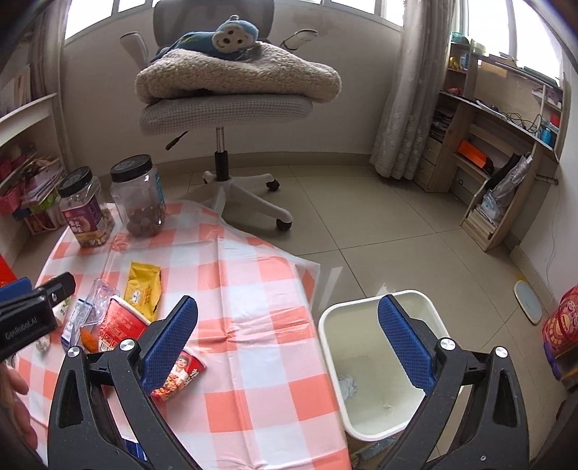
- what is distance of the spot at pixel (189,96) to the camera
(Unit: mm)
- About 424 millimetres.
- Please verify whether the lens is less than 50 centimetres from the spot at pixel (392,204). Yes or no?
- No.
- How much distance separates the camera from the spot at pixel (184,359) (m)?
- About 0.225 metres.
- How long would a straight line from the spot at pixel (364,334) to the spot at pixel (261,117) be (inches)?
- About 21.4 inches.
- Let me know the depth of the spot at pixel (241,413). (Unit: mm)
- About 205 millimetres.
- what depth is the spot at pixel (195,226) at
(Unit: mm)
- About 455 millimetres.
